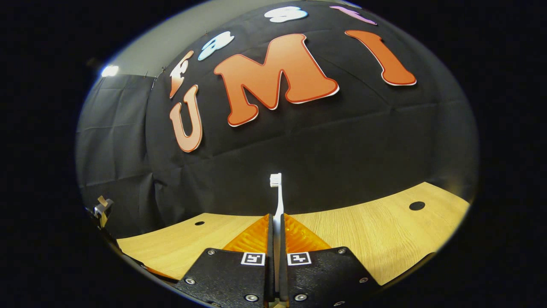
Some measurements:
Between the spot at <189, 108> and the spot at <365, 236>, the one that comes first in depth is the spot at <365, 236>.
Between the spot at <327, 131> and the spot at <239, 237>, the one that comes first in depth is the spot at <239, 237>.
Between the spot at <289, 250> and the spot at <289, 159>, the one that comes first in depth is the spot at <289, 250>.
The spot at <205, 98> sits 43.2 centimeters from the camera.
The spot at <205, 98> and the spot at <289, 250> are 55.9 centimeters apart.
